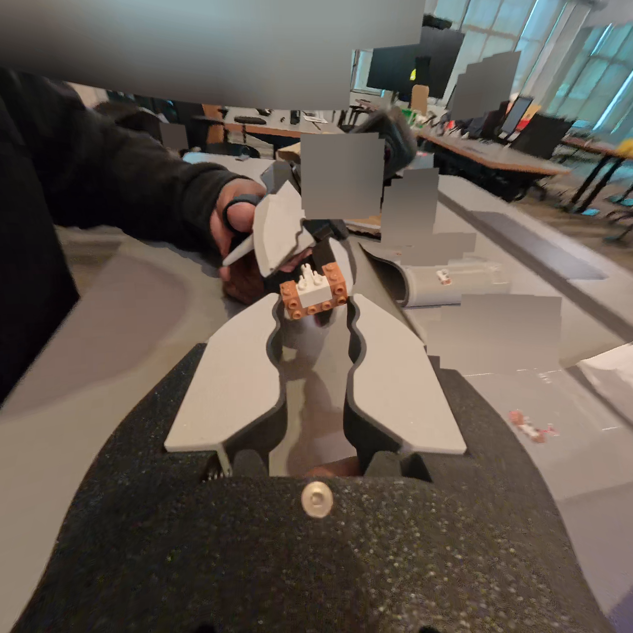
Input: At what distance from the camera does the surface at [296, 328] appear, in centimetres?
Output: The surface at [296, 328] sits about 25.6 cm away.
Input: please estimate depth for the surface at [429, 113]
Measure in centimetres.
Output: 335.0 cm.
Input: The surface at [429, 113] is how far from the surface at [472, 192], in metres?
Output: Estimated: 3.610 m.
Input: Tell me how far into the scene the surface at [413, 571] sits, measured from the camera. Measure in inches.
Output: The surface at [413, 571] sits about 1.6 in away.
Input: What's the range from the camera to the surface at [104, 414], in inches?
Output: The depth is 7.0 in.
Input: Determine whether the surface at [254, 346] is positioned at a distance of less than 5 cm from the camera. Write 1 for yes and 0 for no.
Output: 0
